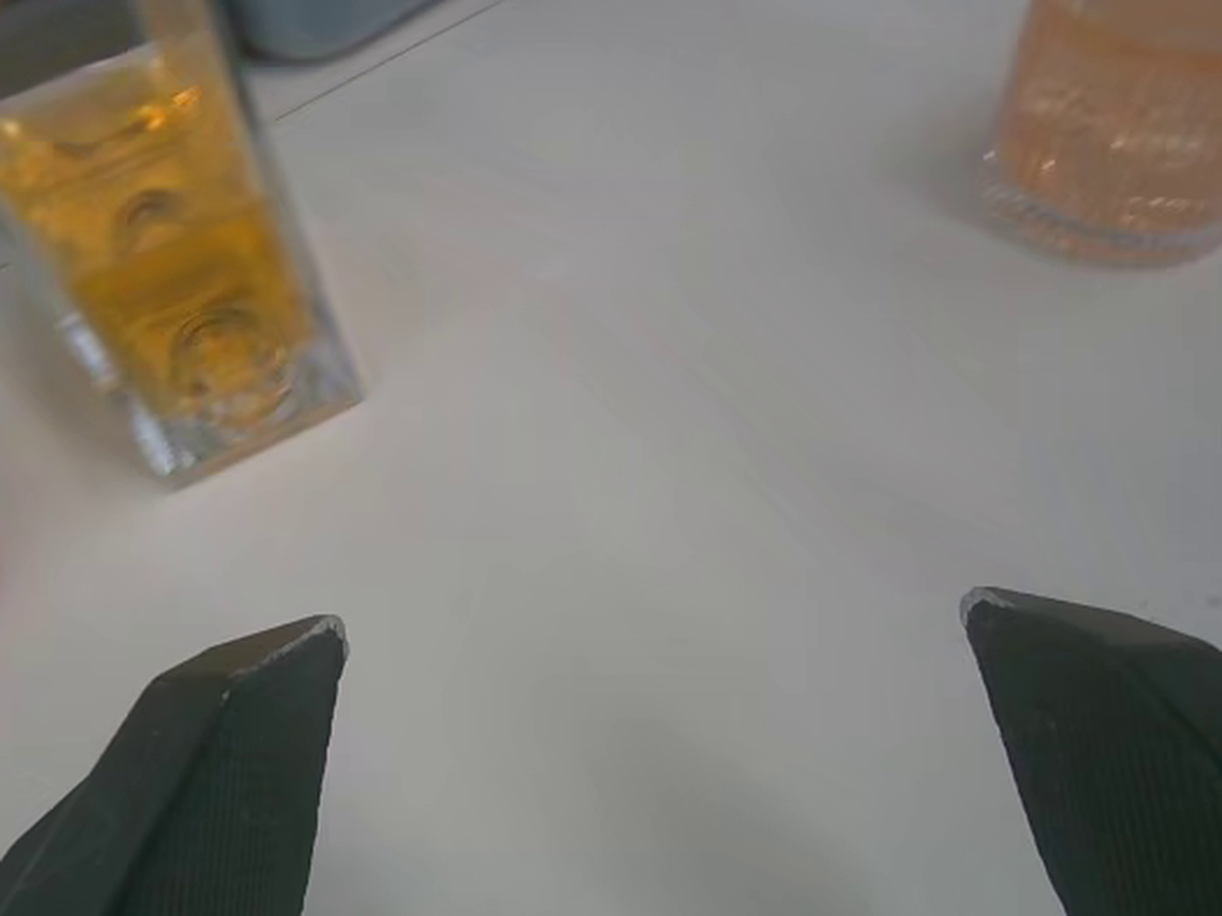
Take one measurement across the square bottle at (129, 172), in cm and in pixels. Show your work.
Real size ≈ 5.5 cm
Edge pixels: (12, 255), (245, 91)
Size in pixels = √((245 − 12)² + (255 − 91)²) = 285 px
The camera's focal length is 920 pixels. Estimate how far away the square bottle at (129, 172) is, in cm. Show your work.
Depth = focal length × real size ÷ size in pixels = 920 × 5.5 ÷ 285 = 17.8 cm
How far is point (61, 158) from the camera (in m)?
0.17
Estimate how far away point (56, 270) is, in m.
0.17
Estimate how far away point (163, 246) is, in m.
0.18
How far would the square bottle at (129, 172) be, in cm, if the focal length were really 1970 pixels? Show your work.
Depth = focal length × real size ÷ size in pixels = 1970 × 5.5 ÷ 285 = 38.0 cm
